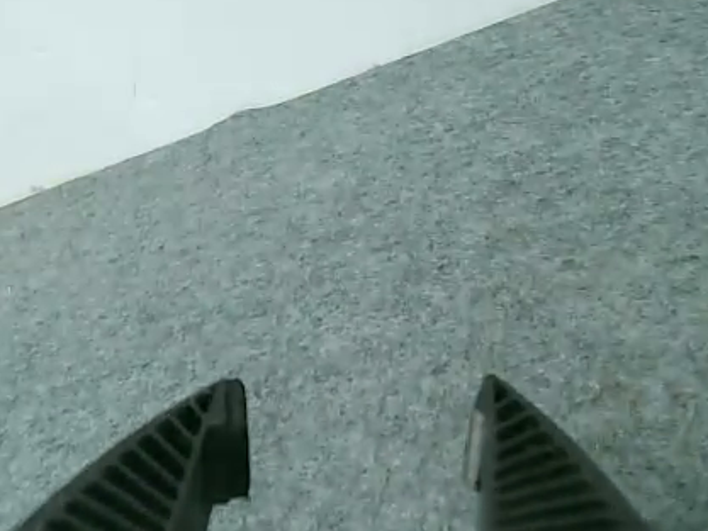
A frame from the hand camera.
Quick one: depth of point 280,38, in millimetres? about 547 millimetres
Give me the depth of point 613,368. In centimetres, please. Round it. about 34 centimetres
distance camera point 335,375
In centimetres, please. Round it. about 38 centimetres
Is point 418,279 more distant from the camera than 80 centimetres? no
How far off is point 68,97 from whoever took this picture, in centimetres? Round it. about 55 centimetres
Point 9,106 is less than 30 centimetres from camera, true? no
